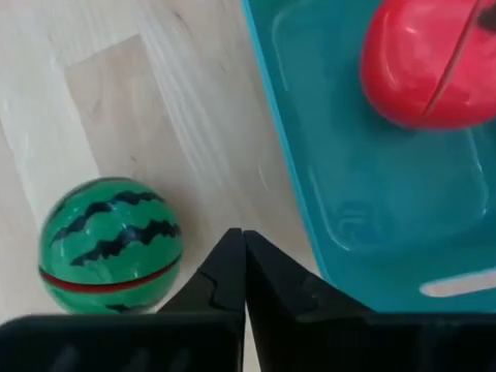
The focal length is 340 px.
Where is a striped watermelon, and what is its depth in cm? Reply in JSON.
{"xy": [111, 257], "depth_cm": 12.2}
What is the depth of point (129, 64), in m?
0.18
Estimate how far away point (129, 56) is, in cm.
18.1
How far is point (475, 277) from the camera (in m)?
0.14
